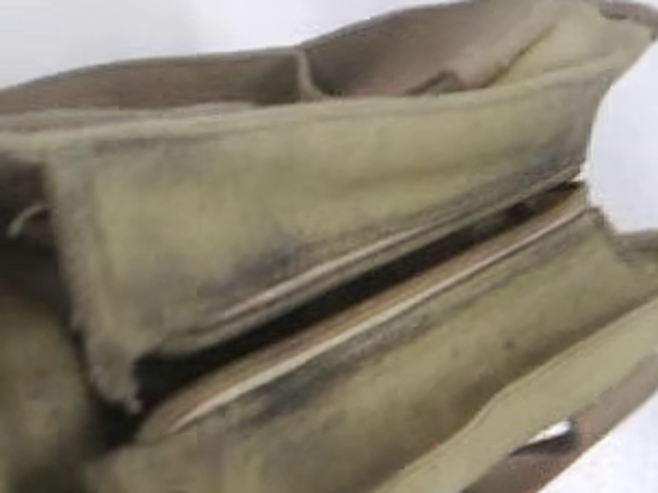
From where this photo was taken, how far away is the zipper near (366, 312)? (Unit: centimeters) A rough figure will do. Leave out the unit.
21
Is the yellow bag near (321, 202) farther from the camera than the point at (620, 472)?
No.
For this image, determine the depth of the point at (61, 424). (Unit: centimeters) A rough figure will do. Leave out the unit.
18
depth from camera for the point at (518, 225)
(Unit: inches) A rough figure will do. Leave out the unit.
10
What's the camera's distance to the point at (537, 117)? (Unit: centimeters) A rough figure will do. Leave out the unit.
24
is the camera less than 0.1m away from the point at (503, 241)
No.
